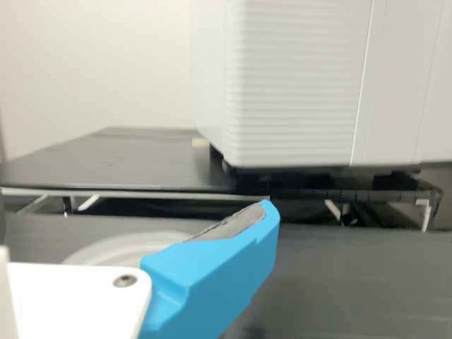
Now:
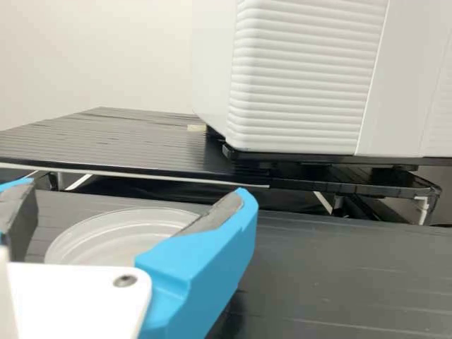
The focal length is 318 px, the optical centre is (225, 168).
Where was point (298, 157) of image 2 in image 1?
[295, 169]
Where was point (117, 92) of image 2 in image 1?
[125, 112]
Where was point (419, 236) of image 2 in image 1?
[416, 242]
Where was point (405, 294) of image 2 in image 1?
[395, 302]
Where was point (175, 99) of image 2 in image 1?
[181, 114]
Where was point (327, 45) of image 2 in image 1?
[313, 62]
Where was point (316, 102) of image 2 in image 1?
[307, 116]
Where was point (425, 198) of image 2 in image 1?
[426, 202]
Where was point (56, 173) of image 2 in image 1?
[69, 196]
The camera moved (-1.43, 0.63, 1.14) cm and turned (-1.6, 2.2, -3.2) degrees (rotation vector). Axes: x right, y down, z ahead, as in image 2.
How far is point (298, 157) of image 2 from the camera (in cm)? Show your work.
In image 1: (295, 169)
Lens distortion: small
Without the rotation = (295, 169) rotated by (1.6, -2.2, 3.2) degrees = (282, 164)
Disparity in x = 282 − 298 = -16 px
Pixels from centre = 282 − 225 = 57 px
Depth = (focal length × move right − pixels from centre × move ahead) / disparity = (318 × (-1.43) − 57 × 1.14) / (-16) = (-454.74 − 64.98) / (-16) = -519.72 / (-16) = 32.5 cm
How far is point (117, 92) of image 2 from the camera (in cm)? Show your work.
In image 1: (125, 112)
Lens distortion: small
Without the rotation = (125, 112) rotated by (1.6, -2.2, 3.2) degrees = (114, 96)
Disparity in y = 96 − 92 = 4 px, too small to triangulate
Estimated depth ≈ 98.0 cm
